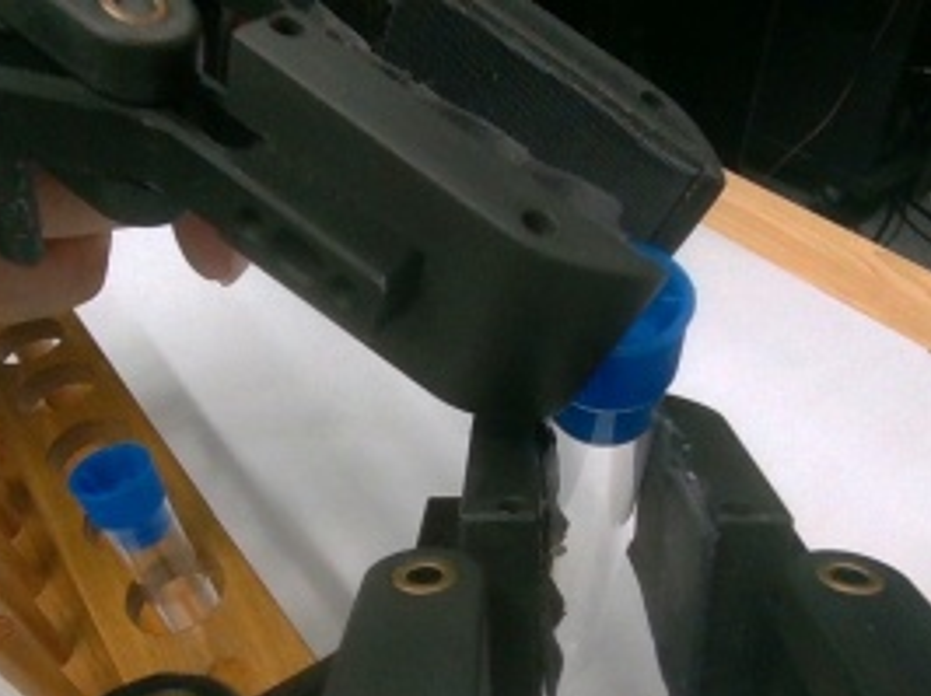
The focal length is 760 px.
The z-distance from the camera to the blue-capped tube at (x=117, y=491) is 0.152 metres.
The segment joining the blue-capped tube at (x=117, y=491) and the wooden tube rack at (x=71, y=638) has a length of 0.128 metres.
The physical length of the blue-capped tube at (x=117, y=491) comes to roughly 0.045 metres.
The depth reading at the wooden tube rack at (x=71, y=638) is 0.246 metres.
